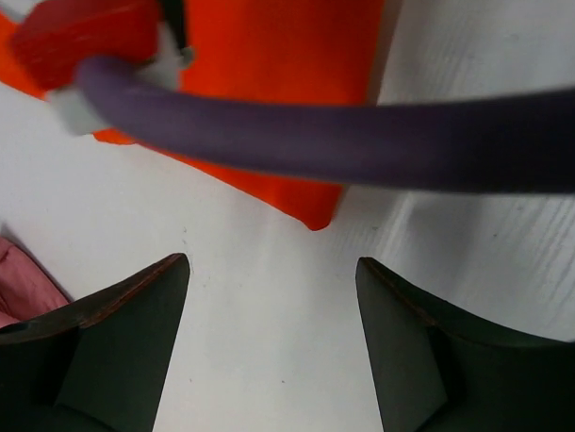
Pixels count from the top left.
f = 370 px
(1) Can you see whether point (387, 330) or point (262, 390) is farther from the camera?
Solution: Point (262, 390)
(2) Can you see whether point (494, 304) or point (344, 387) is farther from the camera?
Solution: Point (344, 387)
(3) Can you see whether point (255, 334) or point (310, 100) is farther from the camera?
Solution: Point (255, 334)
